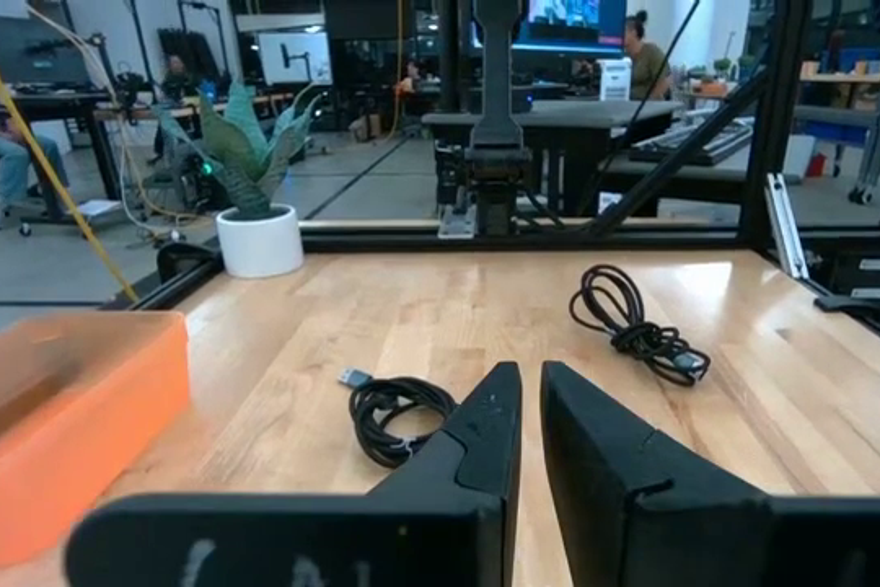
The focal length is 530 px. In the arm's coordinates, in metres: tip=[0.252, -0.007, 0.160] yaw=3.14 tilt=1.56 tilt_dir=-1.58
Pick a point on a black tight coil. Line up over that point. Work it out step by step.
Black tight coil: pixel (396, 411)
Going straight down, the gripper lands: below the picture
Offset right in the picture ~ -0.075 m
Offset up in the picture ~ 0.246 m
Picture right, in the arm's axes = (cos(yaw), sin(yaw)) = (cos(3.14), sin(3.14)) = (-1.000, 0.002)
Picture up, in the arm's axes = (-sin(yaw), cos(yaw)) = (-0.002, -1.000)
Move = offset right * picture right + offset up * picture up = -0.075 * (-1.000, 0.002) + 0.246 * (-0.002, -1.000) = (0.075, -0.246) m
New position = tip + move = (0.252, -0.007) + (0.075, -0.246) = (0.327, -0.253) m
Distance to move = sqrt(0.075**2 + (-0.246)**2) = 0.257 m
Lined up before moving (within 0.02 m)? 0.257 >= 0.02, so no
